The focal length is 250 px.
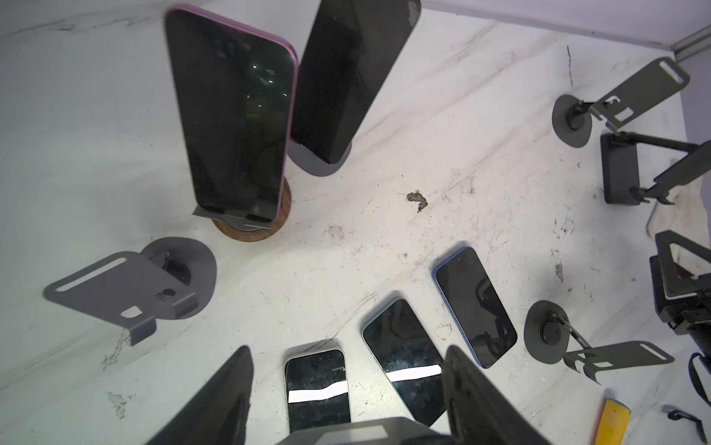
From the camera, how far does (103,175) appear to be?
0.887 feet

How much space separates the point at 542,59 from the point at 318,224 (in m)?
0.458

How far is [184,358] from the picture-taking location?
0.271 meters

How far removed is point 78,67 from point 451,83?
0.464 metres

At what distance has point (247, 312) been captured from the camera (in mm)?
289

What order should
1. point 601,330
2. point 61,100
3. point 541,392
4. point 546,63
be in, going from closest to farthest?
1. point 61,100
2. point 541,392
3. point 601,330
4. point 546,63

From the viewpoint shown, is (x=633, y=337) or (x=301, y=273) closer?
(x=301, y=273)

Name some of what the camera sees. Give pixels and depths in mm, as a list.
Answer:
- purple-edged phone [235, 116]: 166 mm
- empty grey stand [127, 288]: 194 mm
- wooden-based stand [250, 234]: 289 mm
- grey round-based stand [307, 161]: 318 mm

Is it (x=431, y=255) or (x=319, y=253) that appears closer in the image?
(x=319, y=253)

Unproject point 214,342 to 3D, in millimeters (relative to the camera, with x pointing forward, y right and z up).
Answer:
(279, -150, -129)

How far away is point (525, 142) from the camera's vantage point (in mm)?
396

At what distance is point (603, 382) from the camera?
0.386m

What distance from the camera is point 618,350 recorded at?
0.924 feet

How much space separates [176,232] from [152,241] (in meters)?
0.024

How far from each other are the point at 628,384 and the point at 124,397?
2.270 feet

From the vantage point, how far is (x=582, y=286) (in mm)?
395

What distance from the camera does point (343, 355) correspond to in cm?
29.6

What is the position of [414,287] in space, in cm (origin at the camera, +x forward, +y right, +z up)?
(33.4, 8.7, -8.6)
